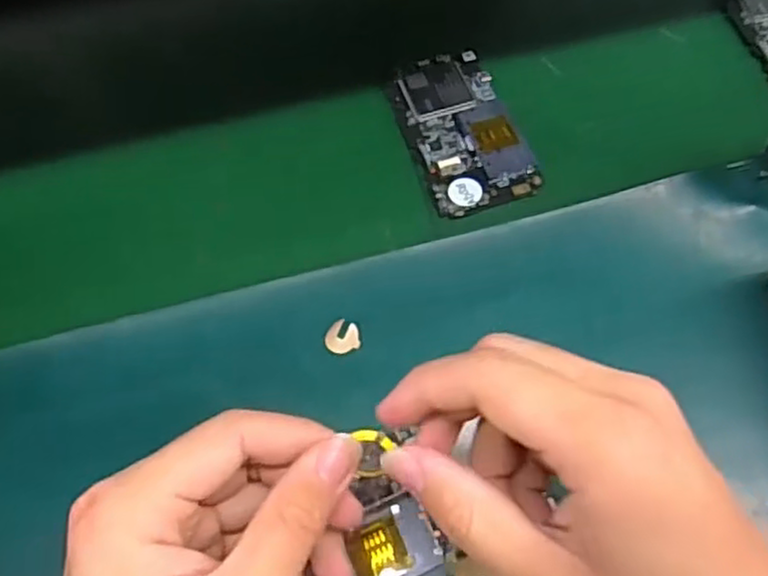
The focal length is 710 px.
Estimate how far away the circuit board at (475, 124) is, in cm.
45.1
